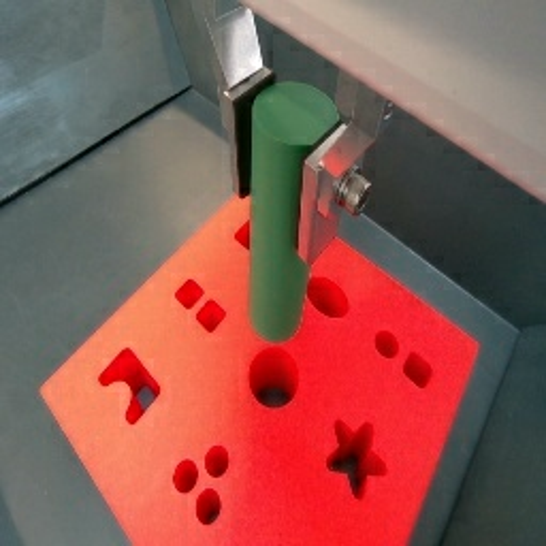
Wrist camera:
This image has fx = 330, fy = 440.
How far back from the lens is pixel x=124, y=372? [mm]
255
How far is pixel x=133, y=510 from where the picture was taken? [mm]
195
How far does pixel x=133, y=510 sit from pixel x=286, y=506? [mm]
91
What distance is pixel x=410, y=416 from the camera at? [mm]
224
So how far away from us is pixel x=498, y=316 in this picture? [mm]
321
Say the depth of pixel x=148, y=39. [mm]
484
